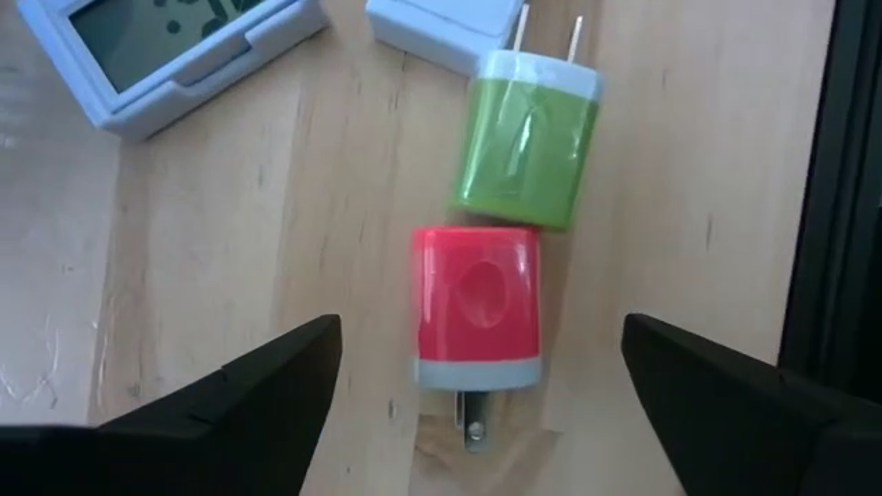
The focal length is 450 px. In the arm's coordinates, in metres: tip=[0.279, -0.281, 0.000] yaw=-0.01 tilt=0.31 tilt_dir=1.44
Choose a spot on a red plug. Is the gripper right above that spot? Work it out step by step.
Red plug: pixel (474, 324)
Going straight down, the gripper lands at: (486, 329)
Gap right in the image ~ -0.005 m
Gap up in the image ~ 0.005 m
Image right, in the arm's axes = (cos(yaw), sin(yaw)) = (cos(-0.01), sin(-0.01)) = (1.000, -0.010)
Image up, in the arm's axes = (-sin(yaw), cos(yaw)) = (0.010, 1.000)
Move = gap right * image right + gap up * image up = -0.005 * (1.000, -0.010) + 0.005 * (0.010, 1.000) = (-0.005, 0.005) m
New position = tip + move = (0.279, -0.281) + (-0.005, 0.005) = (0.274, -0.276) m
Distance to move = sqrt((-0.005)**2 + 0.005**2) = 0.007 m
Lined up (within 0.02 m)? 0.007 < 0.02, so yes
